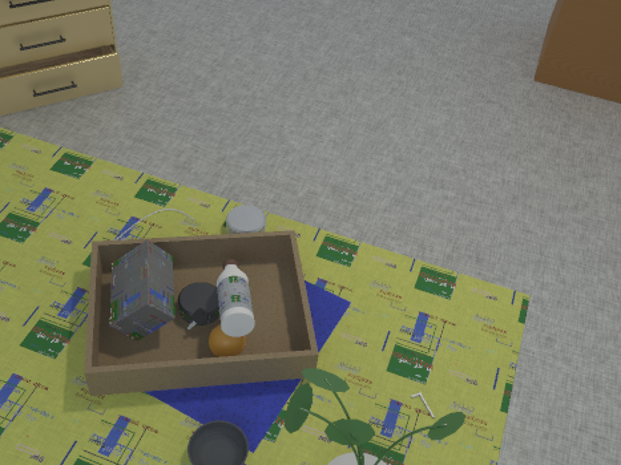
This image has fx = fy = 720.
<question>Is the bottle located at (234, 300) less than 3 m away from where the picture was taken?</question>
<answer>yes</answer>
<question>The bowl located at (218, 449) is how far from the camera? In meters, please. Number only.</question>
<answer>1.19</answer>
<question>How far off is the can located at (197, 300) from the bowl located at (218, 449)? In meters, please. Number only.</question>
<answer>0.29</answer>
